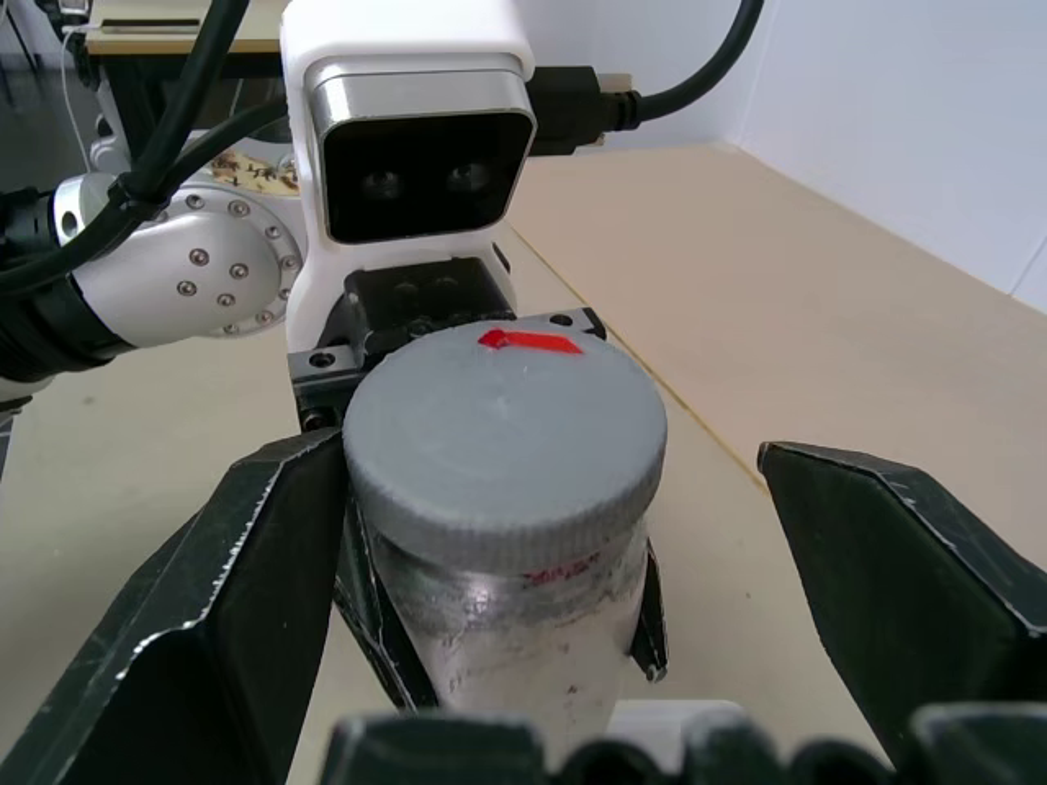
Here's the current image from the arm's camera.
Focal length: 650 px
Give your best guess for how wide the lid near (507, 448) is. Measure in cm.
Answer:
4.5 cm, roughly.
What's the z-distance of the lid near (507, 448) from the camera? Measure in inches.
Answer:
Somewhere near 3.5 in.
